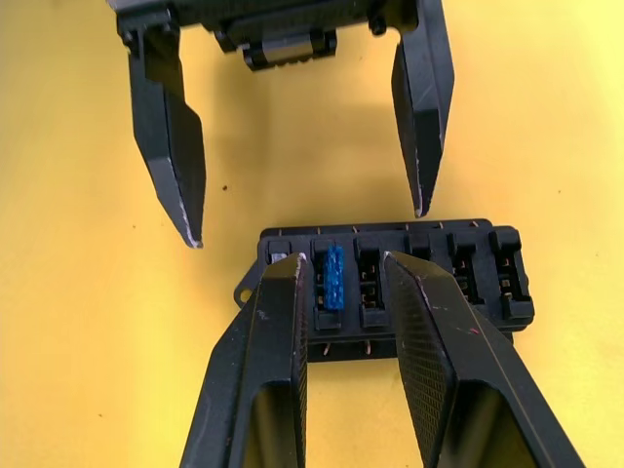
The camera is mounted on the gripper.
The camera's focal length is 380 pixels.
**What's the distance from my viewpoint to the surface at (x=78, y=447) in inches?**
Approx. 5.3 inches.

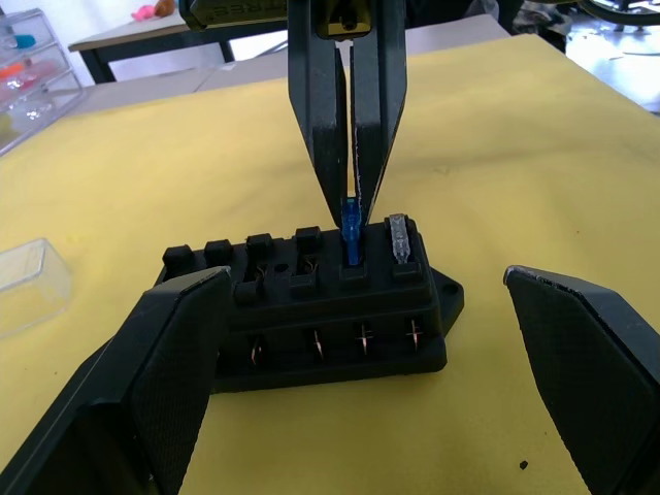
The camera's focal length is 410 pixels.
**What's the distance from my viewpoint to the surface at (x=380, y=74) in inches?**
Approx. 4.4 inches.

